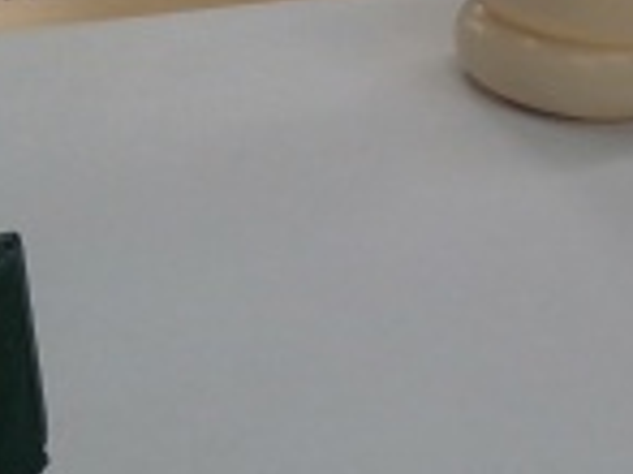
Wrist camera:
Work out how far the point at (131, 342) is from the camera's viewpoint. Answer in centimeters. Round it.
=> Somewhere near 25 centimeters.
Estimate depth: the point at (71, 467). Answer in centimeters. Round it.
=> 21 centimeters from the camera.
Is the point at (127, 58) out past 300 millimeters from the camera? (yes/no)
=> yes
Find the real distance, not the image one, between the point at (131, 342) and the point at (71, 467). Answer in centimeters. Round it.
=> Around 5 centimeters, point to point.
